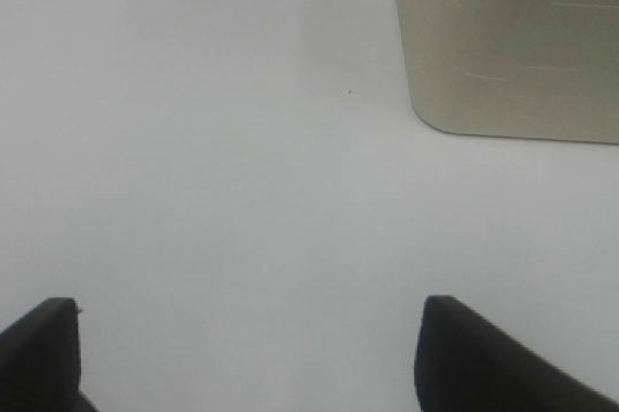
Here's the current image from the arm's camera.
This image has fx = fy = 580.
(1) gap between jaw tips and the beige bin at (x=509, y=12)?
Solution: ~270 mm
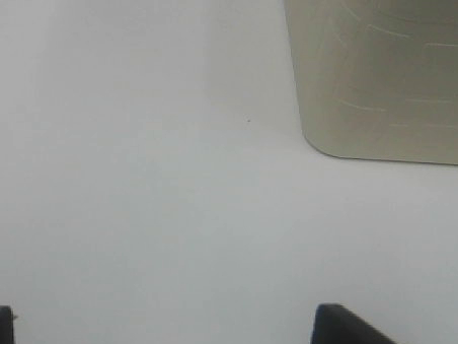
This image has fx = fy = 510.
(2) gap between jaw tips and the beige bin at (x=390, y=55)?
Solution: ~272 mm
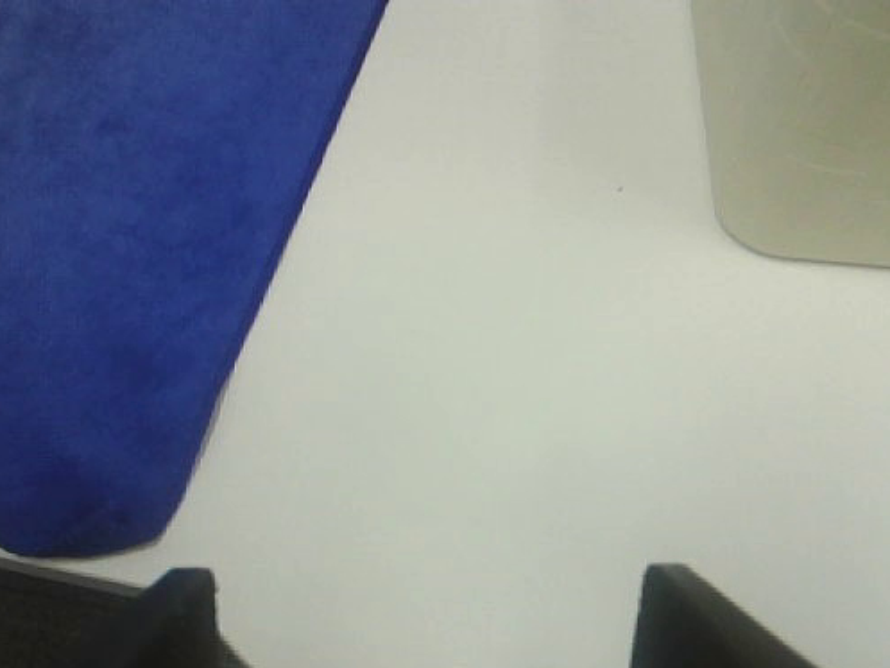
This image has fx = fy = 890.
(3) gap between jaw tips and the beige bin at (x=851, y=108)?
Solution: ~295 mm
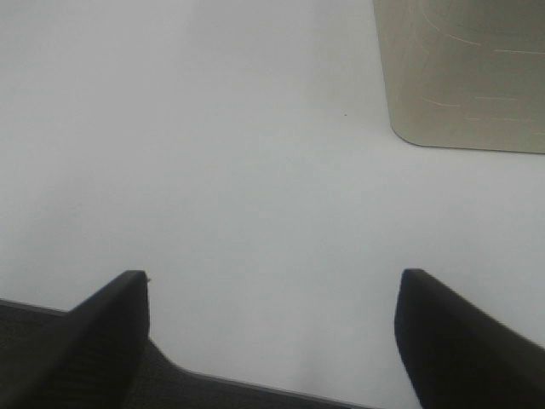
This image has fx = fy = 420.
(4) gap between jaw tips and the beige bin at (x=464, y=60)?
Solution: ~272 mm
